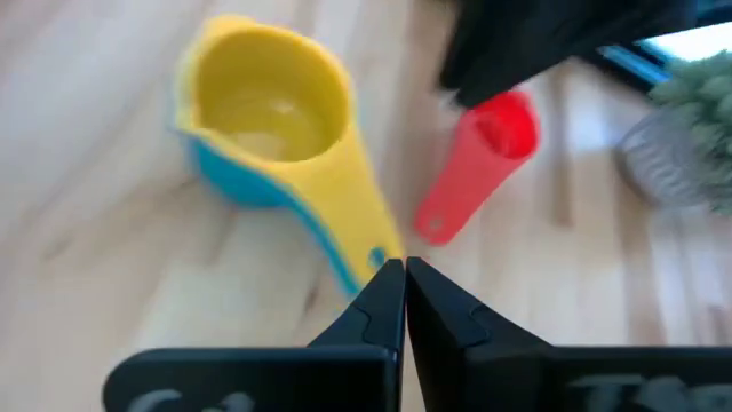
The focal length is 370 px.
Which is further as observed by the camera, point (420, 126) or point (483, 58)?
point (420, 126)

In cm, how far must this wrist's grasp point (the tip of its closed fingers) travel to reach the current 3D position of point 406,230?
12.0

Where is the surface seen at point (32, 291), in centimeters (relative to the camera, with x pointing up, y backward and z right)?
(-3.5, -15.8, -14.5)

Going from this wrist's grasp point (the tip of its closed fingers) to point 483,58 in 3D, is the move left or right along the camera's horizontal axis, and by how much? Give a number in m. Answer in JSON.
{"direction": "right", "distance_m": 0.038}

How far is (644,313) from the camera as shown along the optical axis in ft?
0.937

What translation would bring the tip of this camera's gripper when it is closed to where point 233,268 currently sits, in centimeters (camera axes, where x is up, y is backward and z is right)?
(-1.3, -9.1, -8.4)

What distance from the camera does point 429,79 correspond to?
0.287m

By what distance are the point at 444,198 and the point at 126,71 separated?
0.213 m

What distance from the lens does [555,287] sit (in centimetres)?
25.9

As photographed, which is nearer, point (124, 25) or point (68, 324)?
point (68, 324)

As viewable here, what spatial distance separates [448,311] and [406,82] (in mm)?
235

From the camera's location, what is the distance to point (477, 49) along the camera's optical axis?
15.4 cm

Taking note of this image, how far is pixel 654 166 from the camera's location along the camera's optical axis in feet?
1.066

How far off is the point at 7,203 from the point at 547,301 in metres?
0.310

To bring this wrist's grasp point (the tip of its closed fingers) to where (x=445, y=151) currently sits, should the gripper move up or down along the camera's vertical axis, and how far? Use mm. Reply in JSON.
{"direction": "up", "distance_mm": 61}

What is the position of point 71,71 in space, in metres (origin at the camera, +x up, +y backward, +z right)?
(0.080, -0.210, -0.171)

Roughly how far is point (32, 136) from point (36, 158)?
0.042 ft

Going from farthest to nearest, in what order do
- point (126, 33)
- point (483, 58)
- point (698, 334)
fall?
point (698, 334) > point (126, 33) > point (483, 58)

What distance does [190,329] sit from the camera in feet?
0.595

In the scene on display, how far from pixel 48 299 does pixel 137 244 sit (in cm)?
4.1

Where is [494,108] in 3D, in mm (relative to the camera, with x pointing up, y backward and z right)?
(75, -271, 92)

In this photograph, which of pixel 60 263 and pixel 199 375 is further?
pixel 60 263

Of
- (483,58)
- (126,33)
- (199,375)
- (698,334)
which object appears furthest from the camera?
(698,334)

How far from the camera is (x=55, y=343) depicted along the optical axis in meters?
0.151

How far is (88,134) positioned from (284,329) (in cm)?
15.0

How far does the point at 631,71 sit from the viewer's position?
1.233 ft

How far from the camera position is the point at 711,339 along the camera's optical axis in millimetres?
306
